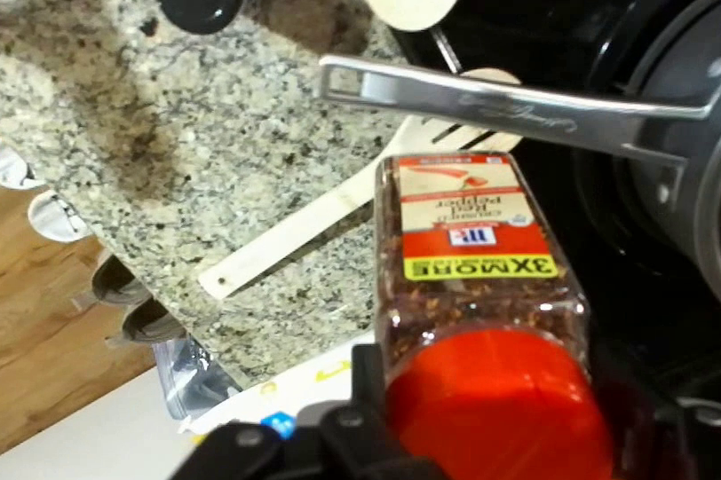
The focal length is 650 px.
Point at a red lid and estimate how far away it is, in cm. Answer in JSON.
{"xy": [491, 402], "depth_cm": 13.7}
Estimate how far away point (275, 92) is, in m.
0.463
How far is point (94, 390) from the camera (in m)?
1.682
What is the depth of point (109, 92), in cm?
46.1
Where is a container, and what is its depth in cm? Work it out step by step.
Pixel: (483, 304)
Edge pixels: (384, 352), (586, 326)
Apparent size = √((586 - 384)² + (352 - 326)²) = 204 px
Real size ≈ 4.9 cm
Distance from the camera = focal length × real size / apparent size = 650 × 4.9 / 204 = 15.6 cm
